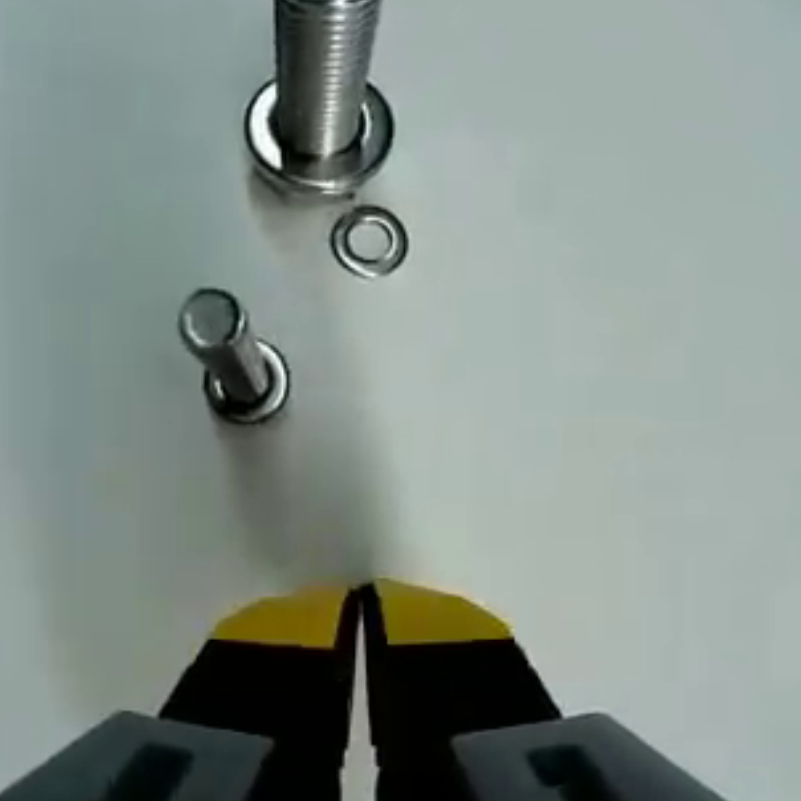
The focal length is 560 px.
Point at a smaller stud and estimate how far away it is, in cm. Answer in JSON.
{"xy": [221, 343], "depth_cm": 7.3}
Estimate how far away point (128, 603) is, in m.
0.120
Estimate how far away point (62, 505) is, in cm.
12.4
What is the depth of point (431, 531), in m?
0.130
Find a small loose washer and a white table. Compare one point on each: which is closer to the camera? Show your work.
Small loose washer: at (372, 242), depth ≈ 14.5 cm
White table: at (701, 104), depth ≈ 17.0 cm
Depths: 14.5 < 17.0
Answer: small loose washer
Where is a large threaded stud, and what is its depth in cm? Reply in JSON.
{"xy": [324, 38], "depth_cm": 9.2}
